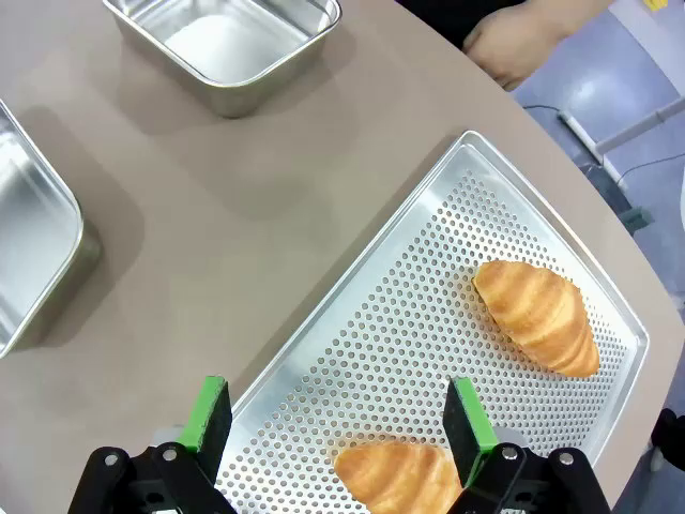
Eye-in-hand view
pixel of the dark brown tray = Can't see any dark brown tray.
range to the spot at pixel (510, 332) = 0.273 metres.
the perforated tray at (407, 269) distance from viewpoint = 0.281 metres.
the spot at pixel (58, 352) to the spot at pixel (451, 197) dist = 0.325 metres.
